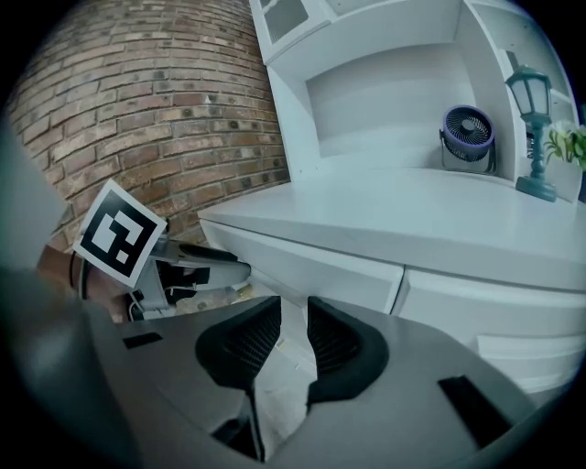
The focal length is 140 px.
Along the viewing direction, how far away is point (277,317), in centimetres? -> Maybe 10.1 cm.
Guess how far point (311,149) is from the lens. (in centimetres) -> That's 58.7 cm.
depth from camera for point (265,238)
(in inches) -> Maybe 4.9 in.
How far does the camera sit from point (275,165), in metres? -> It's roughly 0.622 m from the lens.
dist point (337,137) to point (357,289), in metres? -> I'd say 0.734 m.
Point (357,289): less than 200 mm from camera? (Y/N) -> Y
